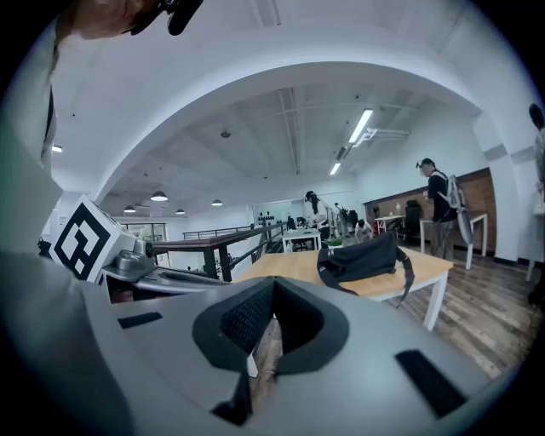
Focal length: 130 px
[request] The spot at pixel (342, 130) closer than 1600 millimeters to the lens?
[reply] no
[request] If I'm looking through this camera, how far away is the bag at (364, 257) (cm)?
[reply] 53.4
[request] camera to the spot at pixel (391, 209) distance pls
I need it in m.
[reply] 3.329
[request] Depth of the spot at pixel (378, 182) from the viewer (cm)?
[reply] 378.9
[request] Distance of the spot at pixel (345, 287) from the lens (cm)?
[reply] 46.9
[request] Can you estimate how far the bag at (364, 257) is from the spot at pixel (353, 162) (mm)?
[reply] 5552
